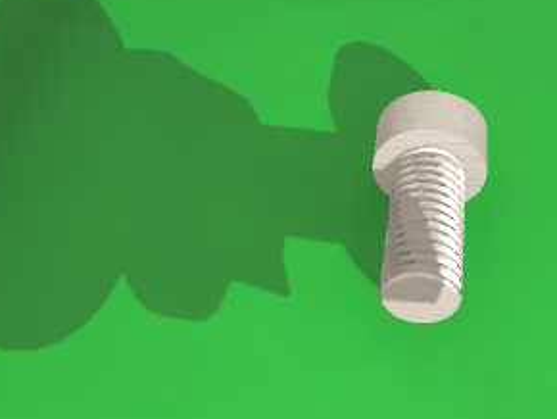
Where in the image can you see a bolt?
(427, 198)

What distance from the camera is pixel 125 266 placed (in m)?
0.21

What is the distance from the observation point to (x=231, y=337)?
0.20m

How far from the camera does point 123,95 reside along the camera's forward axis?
256mm

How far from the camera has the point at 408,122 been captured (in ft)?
0.64

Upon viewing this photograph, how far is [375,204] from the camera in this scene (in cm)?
21.4

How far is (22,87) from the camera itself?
0.872ft

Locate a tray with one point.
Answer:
[217, 239]

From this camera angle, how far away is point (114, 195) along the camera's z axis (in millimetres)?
230
